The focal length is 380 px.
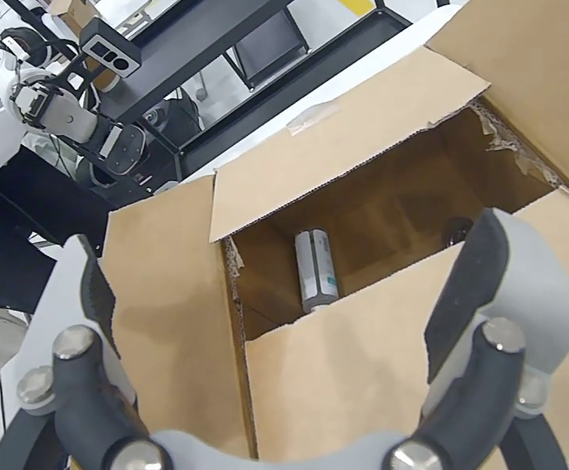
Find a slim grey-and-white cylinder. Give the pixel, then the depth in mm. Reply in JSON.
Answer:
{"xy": [316, 272], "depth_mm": 396}

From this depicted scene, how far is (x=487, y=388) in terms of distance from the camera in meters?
0.07

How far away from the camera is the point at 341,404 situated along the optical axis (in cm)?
21.9

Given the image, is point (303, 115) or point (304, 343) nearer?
point (304, 343)

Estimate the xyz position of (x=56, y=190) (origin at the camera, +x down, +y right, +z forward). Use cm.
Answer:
(-8.9, -47.4, 78.6)

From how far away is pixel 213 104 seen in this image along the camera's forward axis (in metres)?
1.66

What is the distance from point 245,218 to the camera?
1.020ft

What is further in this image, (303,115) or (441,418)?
(303,115)

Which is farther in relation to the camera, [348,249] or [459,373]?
[348,249]

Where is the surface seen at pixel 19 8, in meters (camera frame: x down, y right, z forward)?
(-0.460, -0.550, 0.720)

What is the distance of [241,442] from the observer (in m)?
0.23

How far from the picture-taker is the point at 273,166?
12.97 inches

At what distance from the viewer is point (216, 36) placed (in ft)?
2.16

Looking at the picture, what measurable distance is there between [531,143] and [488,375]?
0.22 metres

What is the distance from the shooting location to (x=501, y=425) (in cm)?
6.5

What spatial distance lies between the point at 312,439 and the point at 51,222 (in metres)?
0.75

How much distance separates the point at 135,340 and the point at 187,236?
0.303ft

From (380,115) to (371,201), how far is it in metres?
0.17
